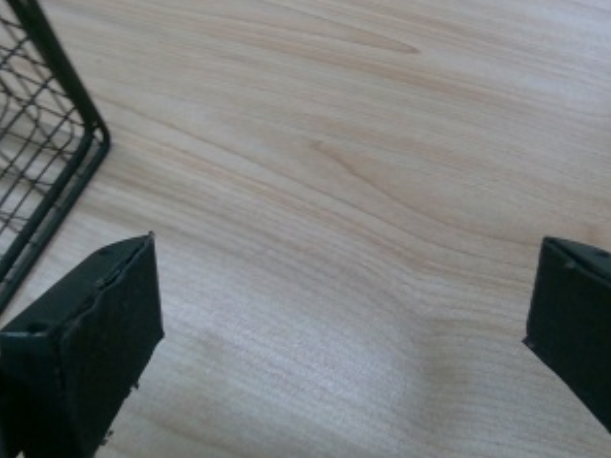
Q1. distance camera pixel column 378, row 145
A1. 155mm

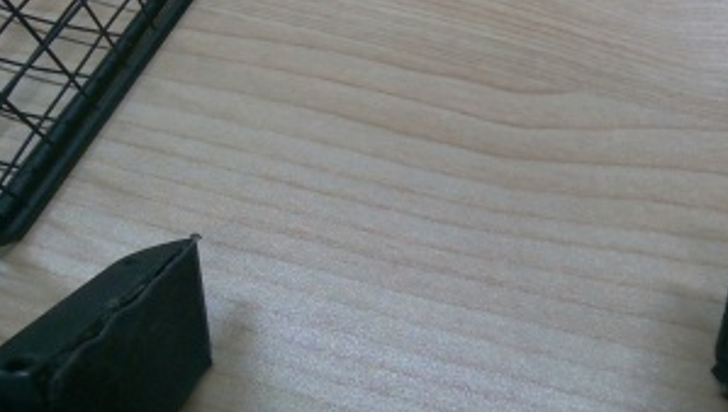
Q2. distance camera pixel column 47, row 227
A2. 114mm

